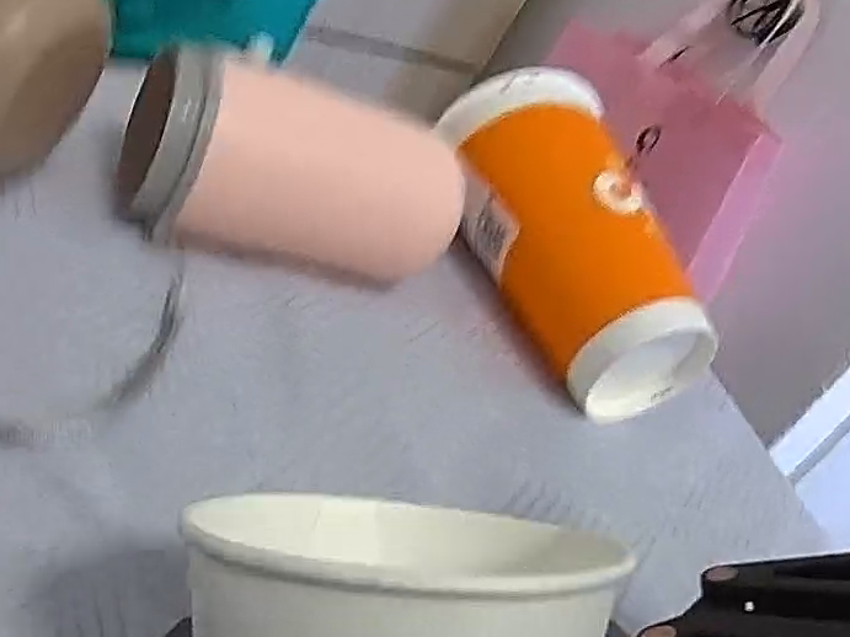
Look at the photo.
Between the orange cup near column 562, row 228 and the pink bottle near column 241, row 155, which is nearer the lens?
pink bottle
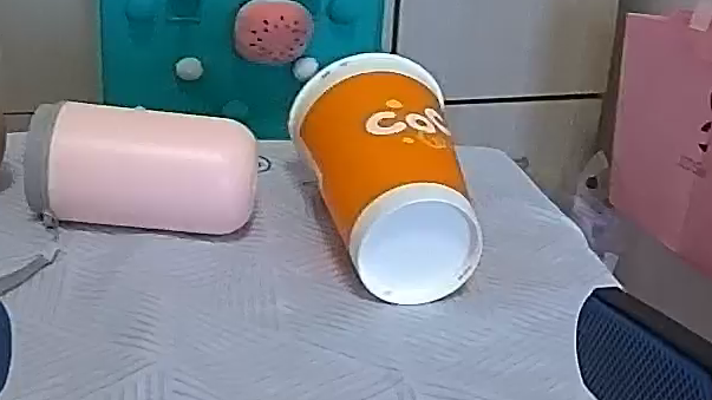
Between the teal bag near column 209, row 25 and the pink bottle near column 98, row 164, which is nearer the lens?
pink bottle
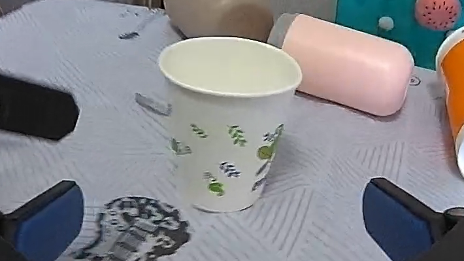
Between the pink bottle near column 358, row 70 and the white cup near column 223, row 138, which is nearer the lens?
white cup
